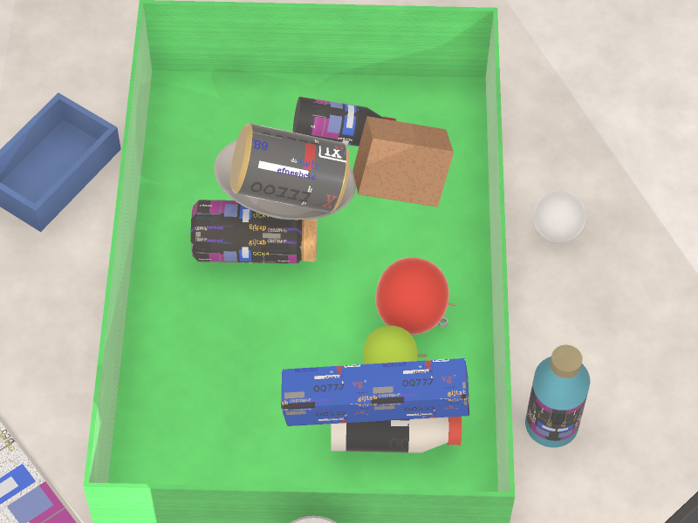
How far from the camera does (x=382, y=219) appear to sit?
1.913 metres

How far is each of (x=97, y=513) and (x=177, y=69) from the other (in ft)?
1.964

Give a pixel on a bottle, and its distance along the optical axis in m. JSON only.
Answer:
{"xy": [331, 120], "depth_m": 1.878}

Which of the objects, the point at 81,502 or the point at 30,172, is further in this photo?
the point at 30,172

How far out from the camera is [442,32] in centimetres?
196.0

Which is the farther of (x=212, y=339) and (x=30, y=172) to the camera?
(x=30, y=172)

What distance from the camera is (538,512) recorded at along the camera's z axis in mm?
1723

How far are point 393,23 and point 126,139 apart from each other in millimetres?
341

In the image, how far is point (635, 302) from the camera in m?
1.860

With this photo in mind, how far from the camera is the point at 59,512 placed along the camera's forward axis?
2.574 m

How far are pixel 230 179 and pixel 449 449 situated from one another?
35.9cm

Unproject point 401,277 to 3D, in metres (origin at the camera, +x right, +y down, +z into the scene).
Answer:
(0.054, 0.017, 1.777)

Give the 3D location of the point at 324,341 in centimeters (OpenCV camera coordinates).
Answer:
(-2.6, 8.4, 182.6)

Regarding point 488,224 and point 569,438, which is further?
point 488,224

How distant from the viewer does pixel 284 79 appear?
6.628 feet

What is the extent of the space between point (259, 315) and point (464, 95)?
1.245 ft

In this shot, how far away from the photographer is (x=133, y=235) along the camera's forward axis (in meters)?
1.886

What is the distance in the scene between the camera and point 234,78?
202.0 cm
